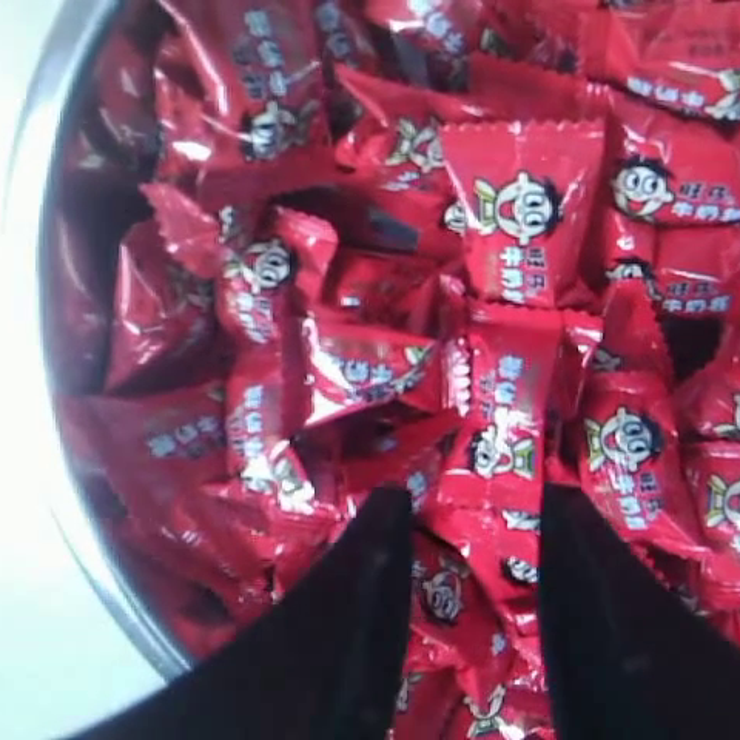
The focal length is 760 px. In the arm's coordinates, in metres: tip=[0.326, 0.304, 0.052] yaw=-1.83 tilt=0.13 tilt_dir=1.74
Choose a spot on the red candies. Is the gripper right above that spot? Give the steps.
Red candies: at (714, 278)
Spot straight below the gripper: (497, 427)
Offset right in the picture ≈ 0.042 m
Offset up in the picture ≈ 0.029 m
Picture right, in the arm's axes = (cos(yaw), sin(yaw)) = (cos(-1.83), sin(-1.83)) = (-0.256, -0.967)
Picture up, in the arm's axes = (-sin(yaw), cos(yaw)) = (0.967, -0.256)
Move = offset right * picture right + offset up * picture up = 0.042 * (-0.256, -0.967) + 0.029 * (0.967, -0.256) = (0.017, -0.048) m
Target = tip + move = (0.326, 0.304) + (0.017, -0.048) = (0.343, 0.256) m
Distance to move = sqrt(0.017^2 + (-0.048)^2) = 0.051 m
Lined up (within 0.02 m)? 0.051 >= 0.02, so no
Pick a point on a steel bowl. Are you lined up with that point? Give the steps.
Steel bowl: at (48, 258)
Spot straight below the gripper: (497, 427)
Offset right in the picture ≈ -0.087 m
Offset up in the picture ≈ 0.031 m
Picture right, in the arm's axes = (cos(yaw), sin(yaw)) = (cos(-1.83), sin(-1.83)) = (-0.256, -0.967)
Picture up, in the arm's axes = (-sin(yaw), cos(yaw)) = (0.967, -0.256)
Move = offset right * picture right + offset up * picture up = -0.087 * (-0.256, -0.967) + 0.031 * (0.967, -0.256) = (0.052, 0.076) m
Target = tip + move = (0.326, 0.304) + (0.052, 0.076) = (0.378, 0.380) m
Distance to move = sqrt(0.052^2 + 0.076^2) = 0.092 m
Lined up (within 0.02 m)? 0.092 >= 0.02, so no
